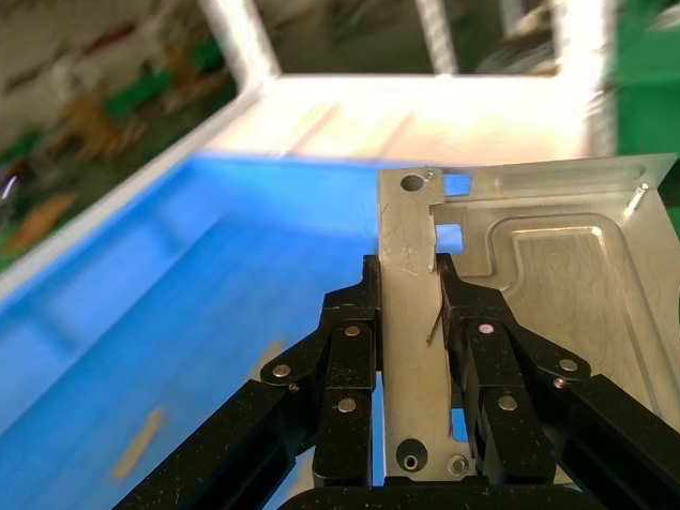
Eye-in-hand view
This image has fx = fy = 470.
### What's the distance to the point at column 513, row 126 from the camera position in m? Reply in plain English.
About 0.618 meters.

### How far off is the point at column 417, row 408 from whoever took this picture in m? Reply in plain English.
0.131 meters, roughly.

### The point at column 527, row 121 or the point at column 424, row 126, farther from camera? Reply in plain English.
My answer is the point at column 424, row 126.

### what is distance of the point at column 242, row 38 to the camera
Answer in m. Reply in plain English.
0.905 meters from the camera.

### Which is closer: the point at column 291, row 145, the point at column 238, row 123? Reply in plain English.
The point at column 291, row 145 is nearer.

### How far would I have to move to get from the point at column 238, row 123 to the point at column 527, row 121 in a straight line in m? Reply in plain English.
They're about 0.576 meters apart.

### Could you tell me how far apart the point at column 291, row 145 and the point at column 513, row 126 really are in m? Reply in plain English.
The distance is about 0.378 meters.

